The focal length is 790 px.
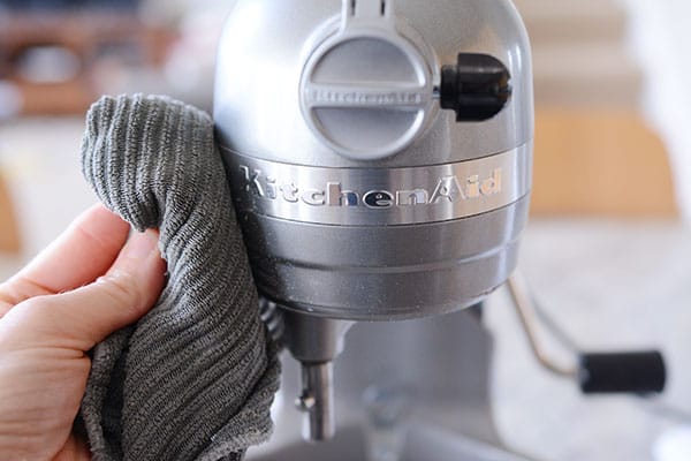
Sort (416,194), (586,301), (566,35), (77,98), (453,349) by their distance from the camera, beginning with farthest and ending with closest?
(77,98), (566,35), (586,301), (453,349), (416,194)

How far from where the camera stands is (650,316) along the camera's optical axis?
0.83 metres

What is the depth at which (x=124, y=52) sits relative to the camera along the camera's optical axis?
321 cm

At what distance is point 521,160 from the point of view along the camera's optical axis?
37 centimetres

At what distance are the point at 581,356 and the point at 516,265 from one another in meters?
0.21

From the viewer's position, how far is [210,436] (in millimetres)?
375

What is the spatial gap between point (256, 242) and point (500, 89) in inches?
5.3

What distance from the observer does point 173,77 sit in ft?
7.45

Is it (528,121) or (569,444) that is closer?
(528,121)

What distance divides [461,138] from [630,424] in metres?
0.44

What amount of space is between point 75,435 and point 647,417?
0.49 metres

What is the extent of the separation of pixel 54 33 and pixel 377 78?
324 cm

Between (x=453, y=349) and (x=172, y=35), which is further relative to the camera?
(x=172, y=35)

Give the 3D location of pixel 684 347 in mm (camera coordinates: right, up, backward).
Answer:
(331, -114, -770)

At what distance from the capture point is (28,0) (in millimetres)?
3277

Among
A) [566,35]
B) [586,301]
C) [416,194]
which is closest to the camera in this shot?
[416,194]

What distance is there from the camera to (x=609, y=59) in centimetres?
218

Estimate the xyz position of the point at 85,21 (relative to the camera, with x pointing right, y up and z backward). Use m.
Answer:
(-1.05, 0.85, -3.19)

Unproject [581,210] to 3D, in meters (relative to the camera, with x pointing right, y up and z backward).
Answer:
(0.33, 0.03, -1.12)

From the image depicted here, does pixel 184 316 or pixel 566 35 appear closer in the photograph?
pixel 184 316

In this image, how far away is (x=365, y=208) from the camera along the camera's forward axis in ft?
1.12

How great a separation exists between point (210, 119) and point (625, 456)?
450mm

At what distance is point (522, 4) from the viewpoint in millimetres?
2326
